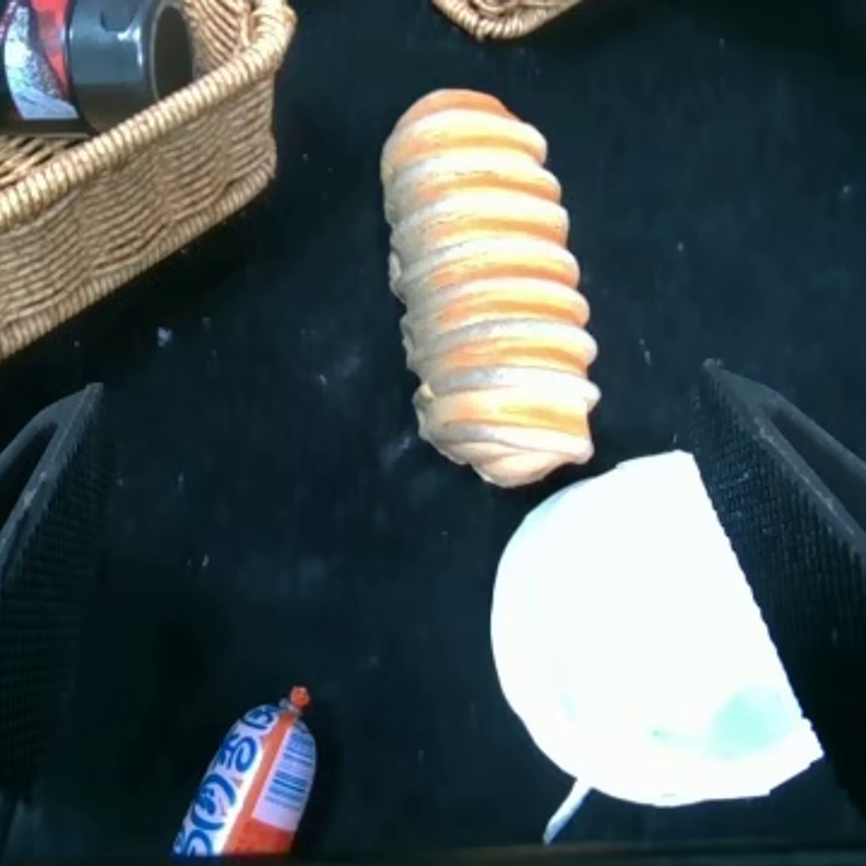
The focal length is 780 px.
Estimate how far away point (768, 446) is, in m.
0.098
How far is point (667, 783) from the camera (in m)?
0.228
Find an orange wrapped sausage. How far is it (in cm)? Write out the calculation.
Position in the image: (251, 783)
Edge pixels: (211, 760), (308, 796)
Size in the image = sqrt((308 - 211)^2 + (796 - 760)^2) = 103 px
Real size: about 2.7 cm
Depth = focal length * real size / size in the image = 780 * 2.7 / 103 = 20.4 cm
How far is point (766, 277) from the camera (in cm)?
30.6
